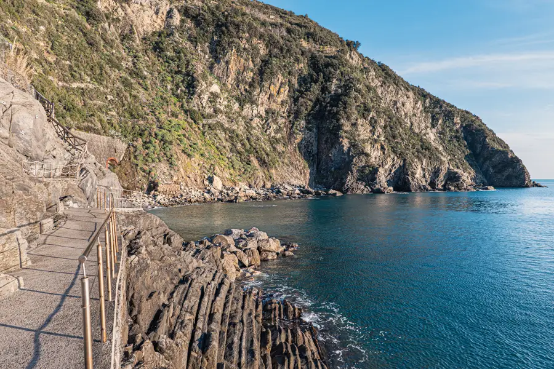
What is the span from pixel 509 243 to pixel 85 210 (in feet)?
117

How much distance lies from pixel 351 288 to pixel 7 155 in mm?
17709

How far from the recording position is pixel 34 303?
16.4 ft

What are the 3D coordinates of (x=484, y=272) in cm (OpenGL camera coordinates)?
(1501, -638, -1947)

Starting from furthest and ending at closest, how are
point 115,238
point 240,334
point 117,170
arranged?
1. point 117,170
2. point 240,334
3. point 115,238

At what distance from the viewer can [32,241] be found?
796cm

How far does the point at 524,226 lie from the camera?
3475cm

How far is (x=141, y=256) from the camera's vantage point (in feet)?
31.1

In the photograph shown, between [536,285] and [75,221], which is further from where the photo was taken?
[536,285]

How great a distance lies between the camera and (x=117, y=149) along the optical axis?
47500mm

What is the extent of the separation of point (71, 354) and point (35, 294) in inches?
91.0

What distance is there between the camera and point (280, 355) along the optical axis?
10133mm

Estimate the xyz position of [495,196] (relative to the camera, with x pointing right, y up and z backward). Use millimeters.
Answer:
(61267, -3361, -75438)

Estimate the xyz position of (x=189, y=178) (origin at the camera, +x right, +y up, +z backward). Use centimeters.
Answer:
(-1831, 135, -5625)

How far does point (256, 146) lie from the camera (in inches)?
2980

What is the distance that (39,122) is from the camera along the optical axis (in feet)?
44.2

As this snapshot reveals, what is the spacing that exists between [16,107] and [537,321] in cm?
2707

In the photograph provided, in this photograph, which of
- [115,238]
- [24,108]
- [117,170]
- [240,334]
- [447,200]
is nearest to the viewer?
[115,238]

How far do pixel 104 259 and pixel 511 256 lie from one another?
29.7 metres

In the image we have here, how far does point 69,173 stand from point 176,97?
186 feet

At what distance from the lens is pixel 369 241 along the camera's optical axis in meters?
27.3

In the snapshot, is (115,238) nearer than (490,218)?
Yes

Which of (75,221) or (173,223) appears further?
(173,223)
